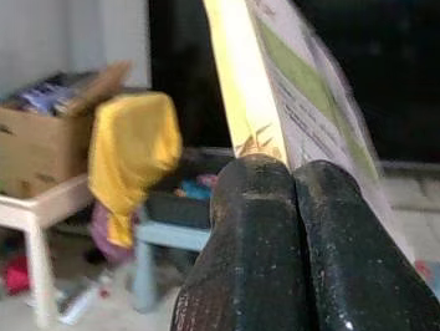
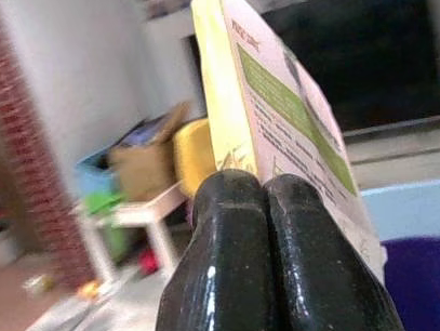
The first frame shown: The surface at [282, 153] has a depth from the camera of 4 in.
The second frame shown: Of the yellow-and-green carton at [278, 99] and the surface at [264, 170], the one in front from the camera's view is the surface at [264, 170].
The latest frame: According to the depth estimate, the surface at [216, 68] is 5 in from the camera.
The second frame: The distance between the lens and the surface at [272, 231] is 3 in.
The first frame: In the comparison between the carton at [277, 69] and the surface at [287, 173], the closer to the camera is the surface at [287, 173].
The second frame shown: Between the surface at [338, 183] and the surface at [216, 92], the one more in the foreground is the surface at [216, 92].
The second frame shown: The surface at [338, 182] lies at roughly 6 in from the camera.
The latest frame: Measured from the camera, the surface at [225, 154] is 4 in away.
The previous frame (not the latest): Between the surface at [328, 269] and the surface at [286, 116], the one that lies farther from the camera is the surface at [286, 116].
